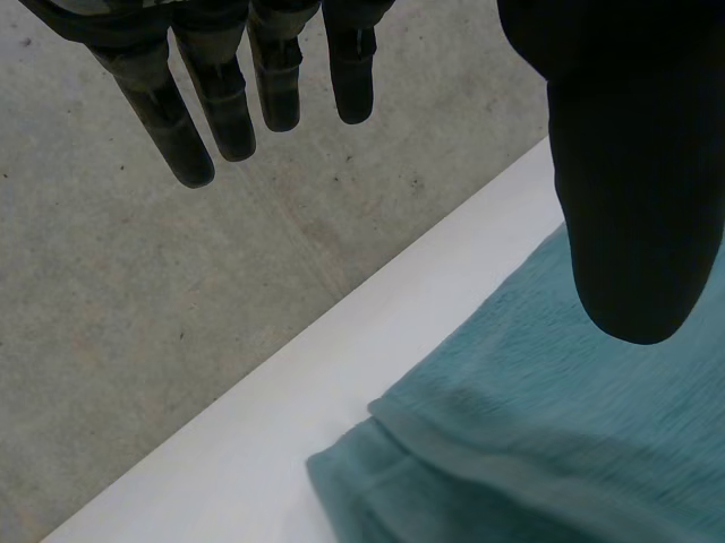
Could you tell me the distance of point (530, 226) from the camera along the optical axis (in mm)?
513

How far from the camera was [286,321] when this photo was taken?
64.7 cm

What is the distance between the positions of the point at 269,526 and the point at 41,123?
529mm

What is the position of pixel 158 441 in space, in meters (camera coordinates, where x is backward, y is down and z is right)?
(-0.585, 0.221, -0.273)

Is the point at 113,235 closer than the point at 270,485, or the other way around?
the point at 270,485

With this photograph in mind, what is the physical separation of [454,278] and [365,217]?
22.8 cm

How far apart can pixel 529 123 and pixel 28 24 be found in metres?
0.753

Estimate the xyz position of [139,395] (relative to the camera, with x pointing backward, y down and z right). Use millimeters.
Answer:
(-577, 157, -292)

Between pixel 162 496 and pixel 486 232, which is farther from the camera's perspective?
pixel 486 232

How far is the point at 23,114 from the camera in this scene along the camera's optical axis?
0.522 metres

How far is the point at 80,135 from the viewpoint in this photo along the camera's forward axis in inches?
21.44

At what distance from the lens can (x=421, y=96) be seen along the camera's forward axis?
72.1cm

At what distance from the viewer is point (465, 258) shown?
0.541 metres

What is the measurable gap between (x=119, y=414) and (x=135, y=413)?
1.8 centimetres

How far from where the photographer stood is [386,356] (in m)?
0.436

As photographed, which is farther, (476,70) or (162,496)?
(476,70)

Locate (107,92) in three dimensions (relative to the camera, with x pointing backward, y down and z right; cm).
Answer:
(-55.4, -23.1, -32.2)

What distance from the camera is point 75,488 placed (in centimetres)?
55.2

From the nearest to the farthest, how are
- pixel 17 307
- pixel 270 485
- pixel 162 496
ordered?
pixel 270 485, pixel 162 496, pixel 17 307

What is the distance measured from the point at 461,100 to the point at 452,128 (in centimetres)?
5.3

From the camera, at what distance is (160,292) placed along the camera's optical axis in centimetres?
58.4

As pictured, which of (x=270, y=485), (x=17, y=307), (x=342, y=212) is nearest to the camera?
(x=270, y=485)

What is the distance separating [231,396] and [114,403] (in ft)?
0.479
